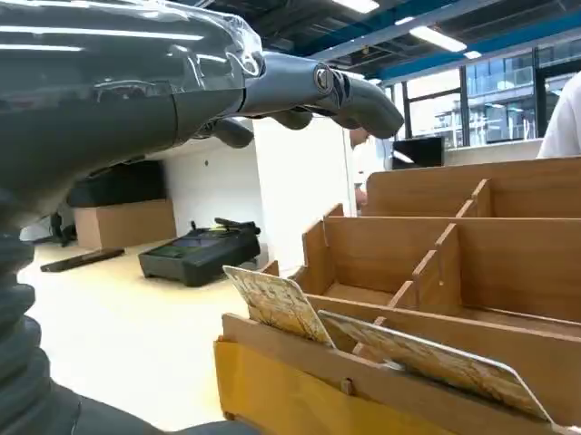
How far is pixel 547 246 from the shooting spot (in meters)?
0.19

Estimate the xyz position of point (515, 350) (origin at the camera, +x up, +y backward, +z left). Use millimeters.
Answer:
(-48, -137, -82)

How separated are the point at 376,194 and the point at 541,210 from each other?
118mm

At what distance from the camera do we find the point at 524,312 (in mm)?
201

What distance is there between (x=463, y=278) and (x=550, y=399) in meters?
0.09

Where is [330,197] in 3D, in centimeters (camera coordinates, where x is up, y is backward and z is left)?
(3.5, -67.2, -7.0)

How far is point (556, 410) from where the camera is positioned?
13.2 cm

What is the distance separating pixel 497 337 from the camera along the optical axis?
5.55 inches

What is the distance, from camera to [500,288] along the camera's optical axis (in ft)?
0.68

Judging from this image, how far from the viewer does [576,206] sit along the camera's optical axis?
212mm

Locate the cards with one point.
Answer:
(279, 304)

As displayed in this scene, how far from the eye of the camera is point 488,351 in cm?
14.4

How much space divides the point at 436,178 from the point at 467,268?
0.08m

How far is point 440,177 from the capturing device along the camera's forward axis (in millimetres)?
271
